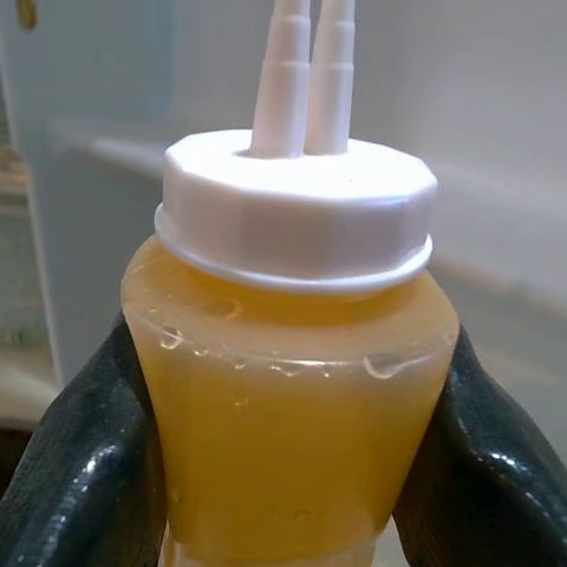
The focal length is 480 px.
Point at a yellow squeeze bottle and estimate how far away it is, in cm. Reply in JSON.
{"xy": [294, 330], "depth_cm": 5.8}
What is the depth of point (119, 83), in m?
0.242
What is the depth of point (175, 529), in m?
0.070
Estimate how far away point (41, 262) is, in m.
0.274
